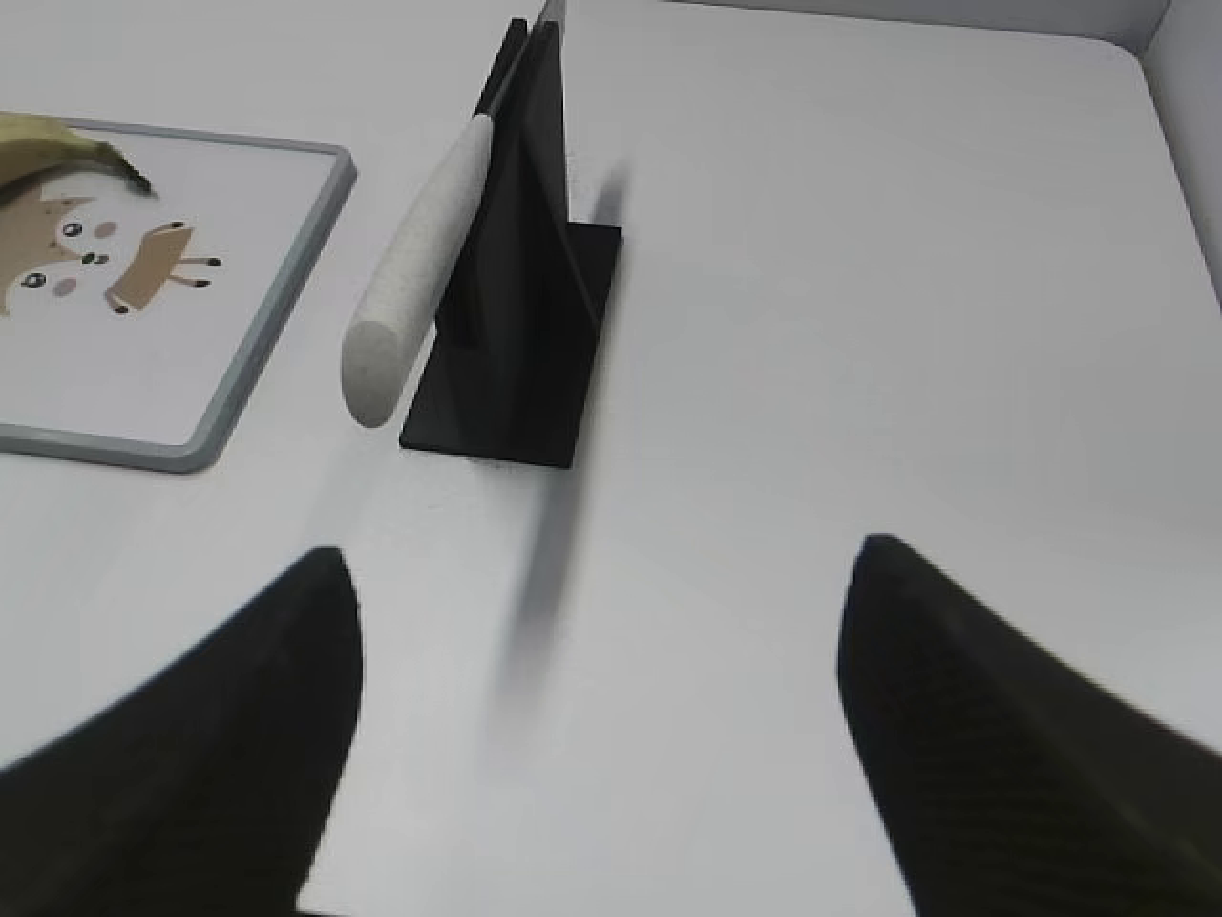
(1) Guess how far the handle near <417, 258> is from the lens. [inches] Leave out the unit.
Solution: 11.4
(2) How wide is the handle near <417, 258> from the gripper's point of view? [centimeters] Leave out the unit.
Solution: 2.1
